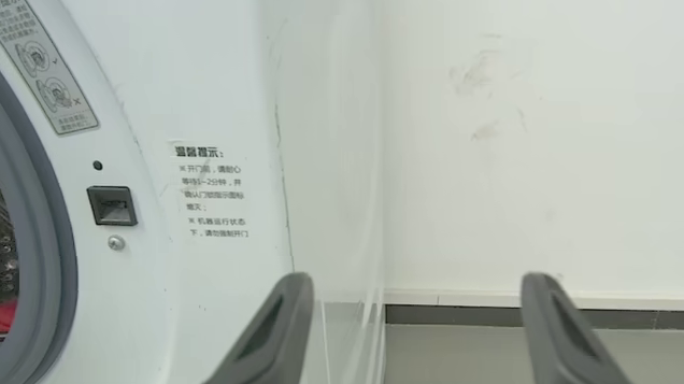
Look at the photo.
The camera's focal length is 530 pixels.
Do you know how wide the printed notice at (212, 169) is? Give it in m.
roughly 0.032 m
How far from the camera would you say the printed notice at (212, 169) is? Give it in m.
roughly 0.252 m
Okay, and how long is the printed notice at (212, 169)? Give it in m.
roughly 0.047 m
